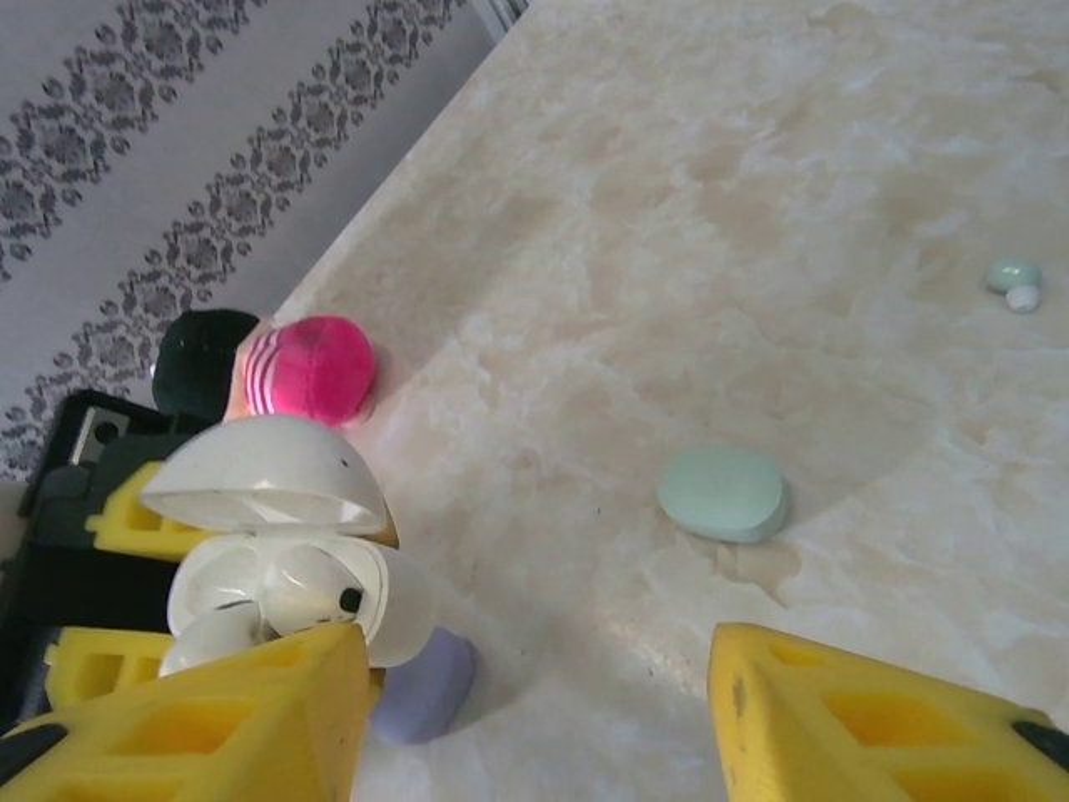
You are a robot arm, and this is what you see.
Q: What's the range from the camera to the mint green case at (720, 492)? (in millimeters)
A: 301 mm
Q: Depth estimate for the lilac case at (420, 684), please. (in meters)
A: 0.324 m
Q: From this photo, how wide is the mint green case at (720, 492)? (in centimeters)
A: 6.0 cm
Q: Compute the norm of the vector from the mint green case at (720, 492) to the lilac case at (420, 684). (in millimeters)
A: 174 mm
